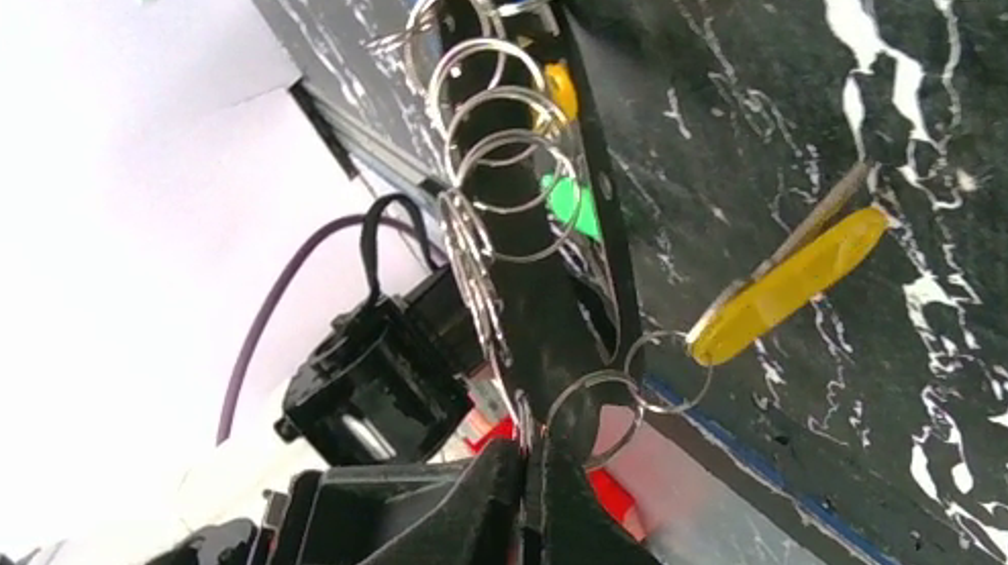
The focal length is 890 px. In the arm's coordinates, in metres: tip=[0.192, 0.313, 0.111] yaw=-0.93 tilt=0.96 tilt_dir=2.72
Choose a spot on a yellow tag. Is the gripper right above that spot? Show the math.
Yellow tag: pixel (776, 294)
Going straight down, the gripper lands at: (915, 141)
Gap right in the picture ~ 0.004 m
Gap up in the picture ~ -0.017 m
Picture right, in the arm's axes = (cos(yaw), sin(yaw)) = (cos(-0.93), sin(-0.93)) = (0.598, -0.802)
Picture up, in the arm's axes = (-sin(yaw), cos(yaw)) = (0.802, 0.598)
Move = gap right * picture right + gap up * picture up = 0.004 * (0.598, -0.802) + (-0.017) * (0.802, 0.598) = (-0.011, -0.013) m
New position = tip + move = (0.192, 0.313) + (-0.011, -0.013) = (0.181, 0.300) m
Distance to move = sqrt((-0.011)**2 + (-0.013)**2) = 0.017 m
Lined up (within 0.02 m)? 0.017 < 0.02, so yes
